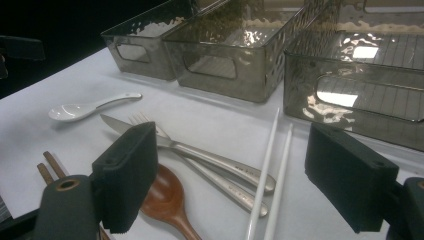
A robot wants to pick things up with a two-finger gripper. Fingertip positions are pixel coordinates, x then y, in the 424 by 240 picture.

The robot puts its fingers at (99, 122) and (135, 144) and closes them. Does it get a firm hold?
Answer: Yes

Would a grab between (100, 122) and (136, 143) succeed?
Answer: Yes

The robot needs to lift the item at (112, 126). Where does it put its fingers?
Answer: [[108, 154], [125, 113]]

